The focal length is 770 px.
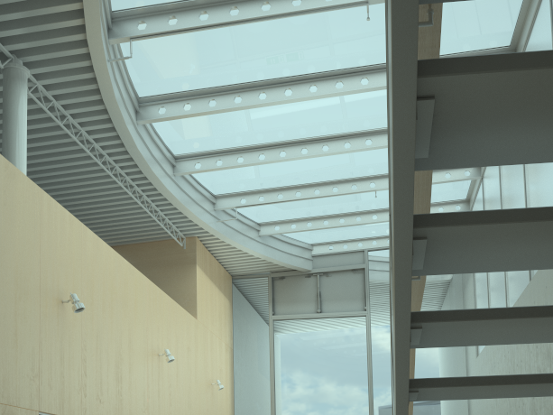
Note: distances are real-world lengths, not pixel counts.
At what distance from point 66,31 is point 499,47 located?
186 inches

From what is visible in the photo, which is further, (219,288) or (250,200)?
(219,288)

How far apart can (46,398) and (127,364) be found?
2.29 metres

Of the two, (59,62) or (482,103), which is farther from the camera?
(59,62)

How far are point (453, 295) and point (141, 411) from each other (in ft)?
26.0

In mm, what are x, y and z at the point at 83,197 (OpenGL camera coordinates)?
(-2701, 97, -11330)

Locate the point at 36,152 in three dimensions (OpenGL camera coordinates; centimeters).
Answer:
(-282, 59, -968)

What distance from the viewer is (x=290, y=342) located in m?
15.5

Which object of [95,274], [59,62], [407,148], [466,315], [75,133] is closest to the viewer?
[407,148]

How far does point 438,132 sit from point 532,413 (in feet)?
22.9

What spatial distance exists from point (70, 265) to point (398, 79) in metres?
6.75

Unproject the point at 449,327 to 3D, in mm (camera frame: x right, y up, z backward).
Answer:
(583, -392, -2550)

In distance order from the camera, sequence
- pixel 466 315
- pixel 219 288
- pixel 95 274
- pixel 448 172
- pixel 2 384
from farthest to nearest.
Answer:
pixel 219 288 → pixel 448 172 → pixel 95 274 → pixel 2 384 → pixel 466 315

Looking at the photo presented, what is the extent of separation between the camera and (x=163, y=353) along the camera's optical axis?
422 inches

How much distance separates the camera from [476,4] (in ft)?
27.8

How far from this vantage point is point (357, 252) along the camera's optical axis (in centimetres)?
1592

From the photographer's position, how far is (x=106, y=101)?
28.1ft

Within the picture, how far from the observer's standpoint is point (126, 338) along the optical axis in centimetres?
928

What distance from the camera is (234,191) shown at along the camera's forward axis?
12.9 meters

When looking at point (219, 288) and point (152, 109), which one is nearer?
point (152, 109)

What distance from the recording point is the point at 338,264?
626 inches

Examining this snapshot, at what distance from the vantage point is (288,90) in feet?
32.3

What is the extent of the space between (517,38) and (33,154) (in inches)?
225
